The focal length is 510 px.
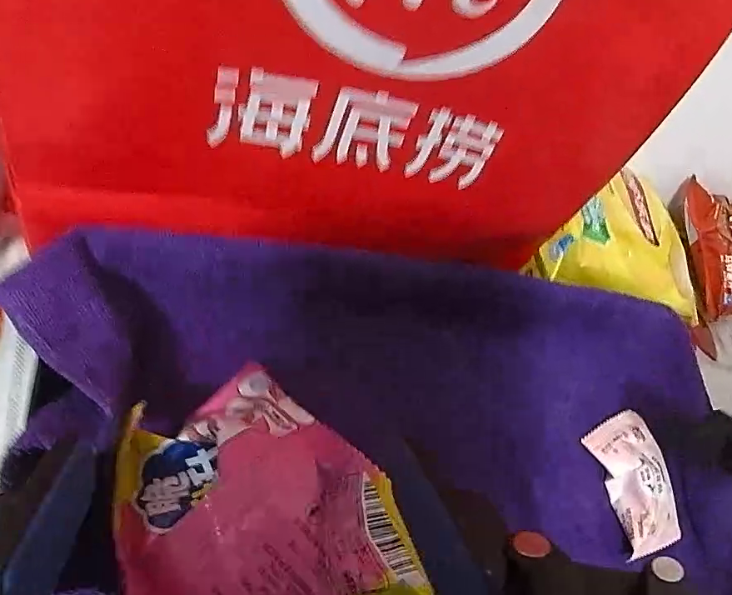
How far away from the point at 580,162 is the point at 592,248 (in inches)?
3.62

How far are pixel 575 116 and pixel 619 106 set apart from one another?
0.018m

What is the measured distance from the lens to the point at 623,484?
0.216m

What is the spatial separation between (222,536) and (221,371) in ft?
0.277

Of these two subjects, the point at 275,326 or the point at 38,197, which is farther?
the point at 275,326

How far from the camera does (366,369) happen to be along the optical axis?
203mm

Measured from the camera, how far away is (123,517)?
0.105m

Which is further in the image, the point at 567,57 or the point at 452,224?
the point at 452,224

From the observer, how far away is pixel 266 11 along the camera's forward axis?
0.113m

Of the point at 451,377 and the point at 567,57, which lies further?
the point at 451,377

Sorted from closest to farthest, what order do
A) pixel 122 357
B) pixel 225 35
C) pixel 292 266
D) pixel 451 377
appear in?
pixel 225 35
pixel 122 357
pixel 292 266
pixel 451 377

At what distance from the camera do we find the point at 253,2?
110 mm

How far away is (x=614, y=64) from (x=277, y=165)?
0.387 ft

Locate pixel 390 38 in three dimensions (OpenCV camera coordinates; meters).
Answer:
(0.010, -0.069, 0.127)

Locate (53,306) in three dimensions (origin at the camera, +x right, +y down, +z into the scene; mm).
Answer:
(-92, 2, 132)

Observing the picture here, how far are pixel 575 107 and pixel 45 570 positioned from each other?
0.626 ft

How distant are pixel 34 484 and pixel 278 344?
0.398ft

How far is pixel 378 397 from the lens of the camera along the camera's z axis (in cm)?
20.0

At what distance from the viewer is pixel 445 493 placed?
3.59 inches

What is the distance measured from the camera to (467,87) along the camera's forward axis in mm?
144

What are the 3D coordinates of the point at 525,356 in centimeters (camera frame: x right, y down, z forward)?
(7.8, 2.7, 23.8)

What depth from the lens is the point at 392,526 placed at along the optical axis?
12.9 centimetres

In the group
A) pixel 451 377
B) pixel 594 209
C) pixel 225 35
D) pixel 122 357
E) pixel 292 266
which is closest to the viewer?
pixel 225 35
